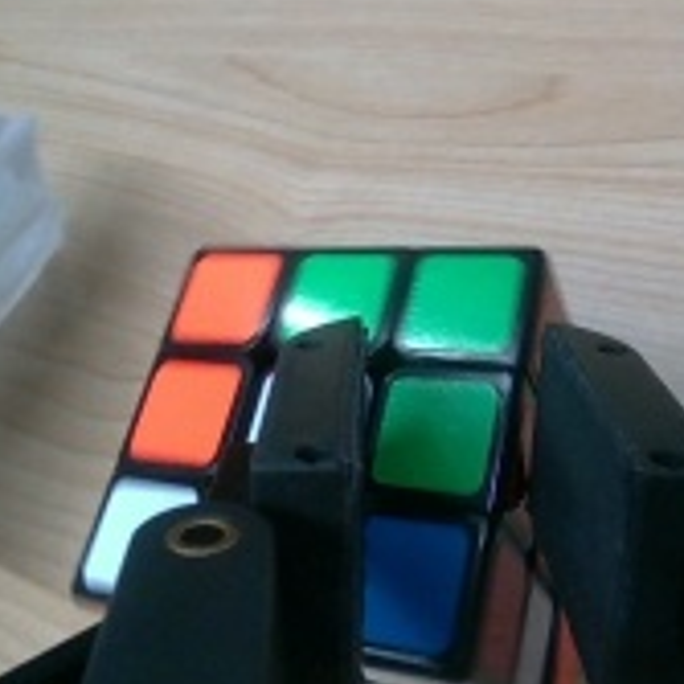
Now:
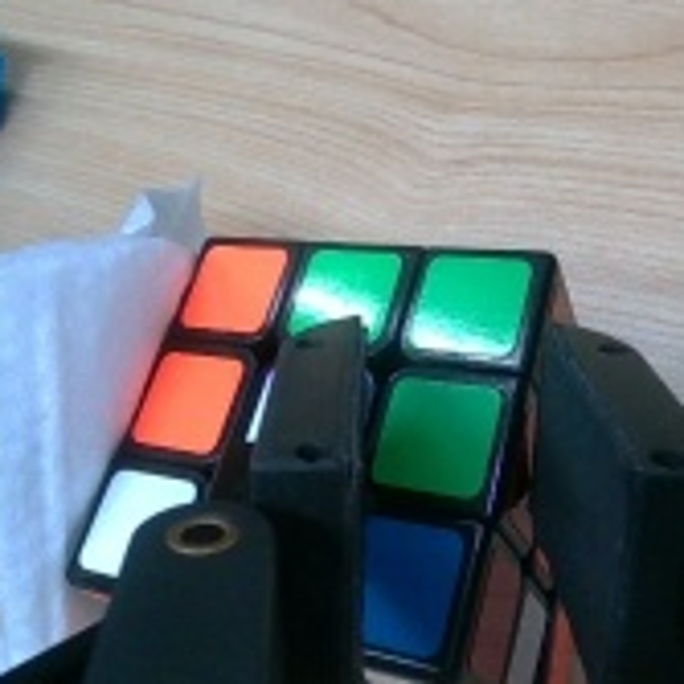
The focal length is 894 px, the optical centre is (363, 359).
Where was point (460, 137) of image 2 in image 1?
[323, 194]
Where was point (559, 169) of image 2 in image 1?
[410, 226]
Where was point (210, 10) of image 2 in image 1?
[100, 69]
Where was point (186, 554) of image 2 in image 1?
on the gripper
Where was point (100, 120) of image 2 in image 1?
out of view
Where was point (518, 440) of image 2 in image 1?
on the gripper
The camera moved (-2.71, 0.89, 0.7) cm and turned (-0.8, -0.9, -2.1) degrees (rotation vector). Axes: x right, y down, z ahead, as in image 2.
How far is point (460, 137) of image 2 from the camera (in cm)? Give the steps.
Same point in image 1: (323, 194)
Lens distortion: small
Corrected for the turn = (323, 194) rotated by (0.8, 0.9, 2.1) degrees = (343, 180)
Shift in x = 343 - 460 = -117 px
Pixels from centre = 343 - 363 = -20 px
Depth = (focal length * move right - pixels from centre * move ahead) / shift = (894 * (-2.71) - (-20) * 0.7) / (-117) = (-2422.74 - (-14)) / (-117) = -2408.74 / (-117) = 20.6 cm
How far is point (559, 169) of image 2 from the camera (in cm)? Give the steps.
Same point in image 1: (410, 226)
Lens distortion: small
Corrected for the turn = (410, 226) rotated by (0.8, 0.9, 2.1) degrees = (429, 215)
Shift in x = 429 - 559 = -130 px
Pixels from centre = 429 - 363 = 66 px
Depth = (focal length * move right - pixels from centre * move ahead) / shift = (894 * (-2.71) - 66 * 0.7) / (-130) = (-2422.74 - 46.2) / (-130) = -2468.94 / (-130) = 19.0 cm
